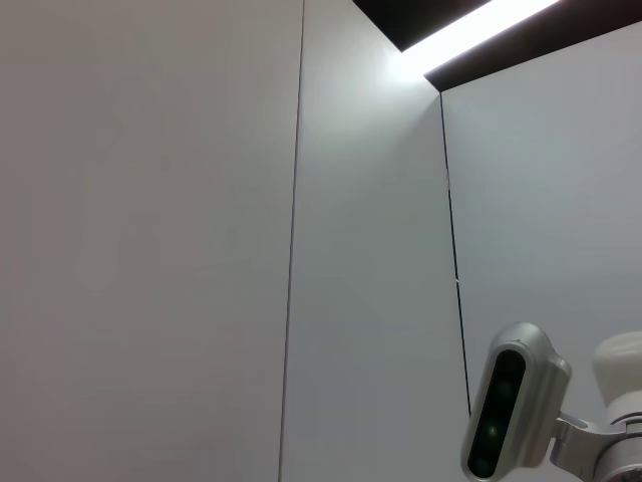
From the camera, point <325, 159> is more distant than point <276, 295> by 139mm.
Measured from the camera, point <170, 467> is 480mm away.
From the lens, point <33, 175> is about 434mm away.
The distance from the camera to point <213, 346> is 543mm.
